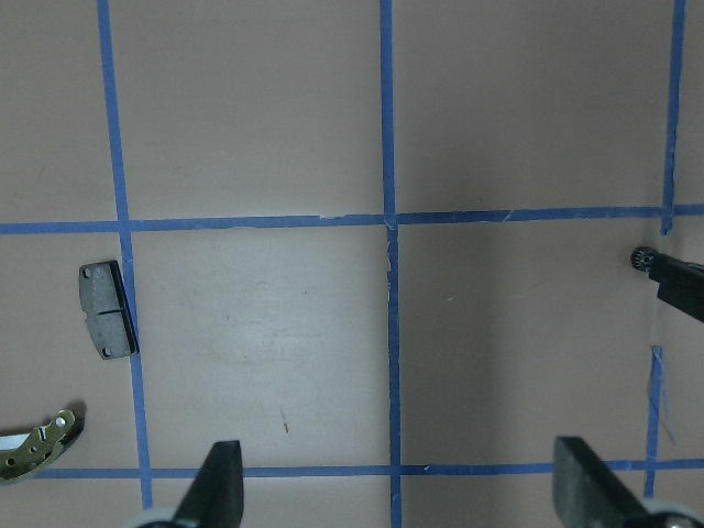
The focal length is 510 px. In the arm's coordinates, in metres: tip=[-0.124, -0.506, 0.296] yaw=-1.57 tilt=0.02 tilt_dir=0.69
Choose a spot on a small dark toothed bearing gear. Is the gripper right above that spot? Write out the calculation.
Small dark toothed bearing gear: pixel (641, 257)
Spot straight below the gripper: (375, 296)
Error right in the image ≈ 0.233 m
Error up in the image ≈ 0.032 m
Image right, in the arm's axes = (cos(yaw), sin(yaw)) = (cos(-1.57), sin(-1.57)) = (0.001, -1.000)
Image up, in the arm's axes = (-sin(yaw), cos(yaw)) = (1.000, 0.001)
Move = error right * image right + error up * image up = 0.233 * (0.001, -1.000) + 0.032 * (1.000, 0.001) = (0.032, -0.233) m
Goal = tip + move = (-0.124, -0.506) + (0.032, -0.233) = (-0.092, -0.739) m
Distance to move = sqrt(0.032^2 + (-0.233)^2) = 0.235 m
Lined up (within 0.02 m)? 0.235 >= 0.02, so no
